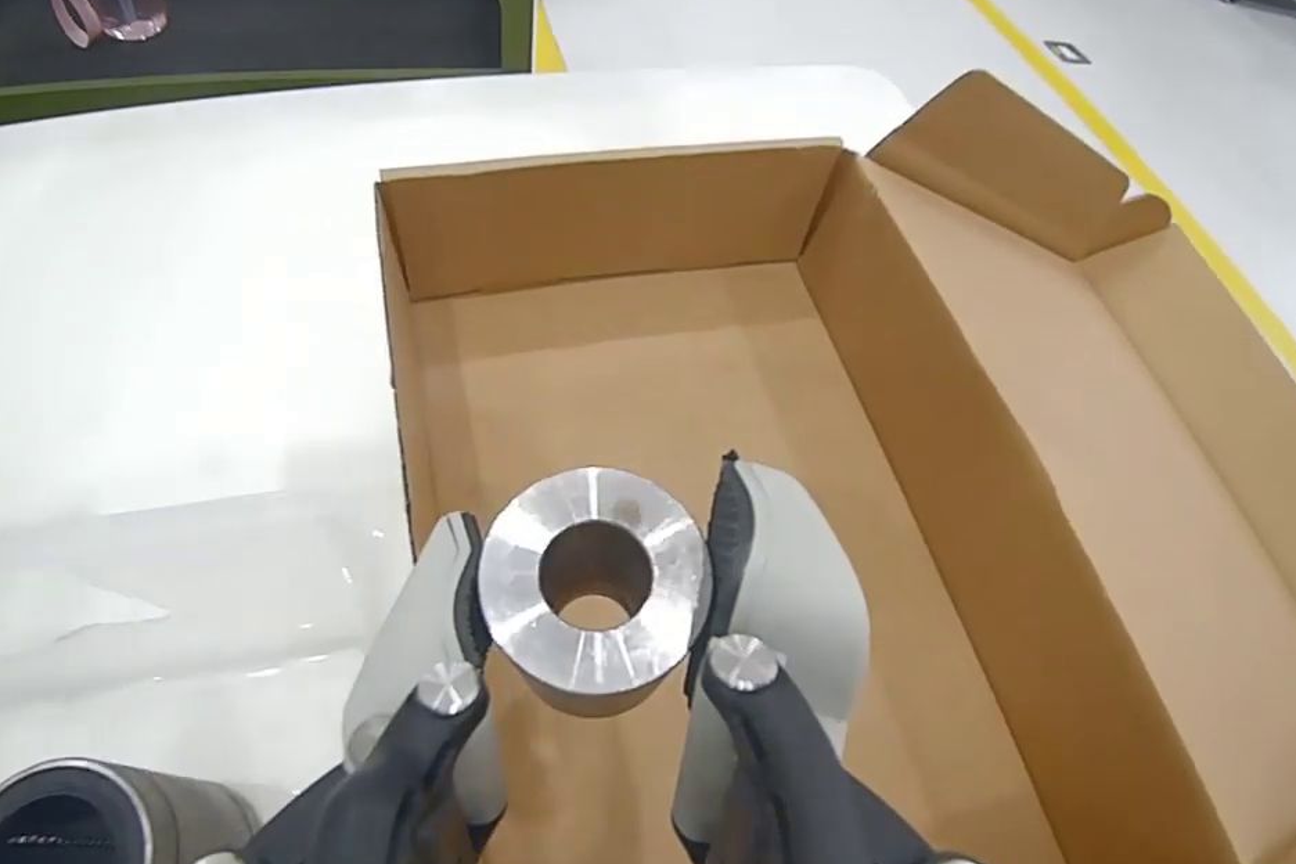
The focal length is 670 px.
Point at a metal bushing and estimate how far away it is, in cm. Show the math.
Location: (589, 515)
Opposite edges: (515, 499), (673, 666)
Apparent size = √((673 - 515)² + (666 - 499)²) = 230 px
Physical size ≈ 3.9 cm
Distance from the camera = focal length · physical size / apparent size = 670 · 3.9 / 230 = 11.4 cm
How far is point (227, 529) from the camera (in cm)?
25.8
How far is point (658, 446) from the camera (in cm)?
28.9
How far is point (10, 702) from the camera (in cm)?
22.3
